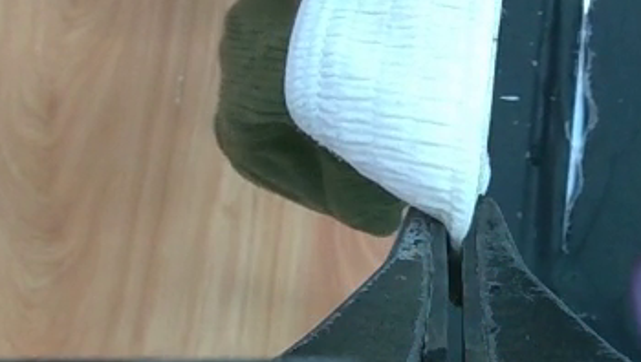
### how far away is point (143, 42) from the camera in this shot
Approx. 38 centimetres.

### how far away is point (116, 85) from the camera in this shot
Approx. 38 centimetres.

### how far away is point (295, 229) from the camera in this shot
Approx. 38 centimetres.

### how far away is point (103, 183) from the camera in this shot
Approx. 38 centimetres.

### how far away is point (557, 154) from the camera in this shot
Approx. 38 centimetres.

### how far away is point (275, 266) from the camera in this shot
Approx. 38 centimetres.

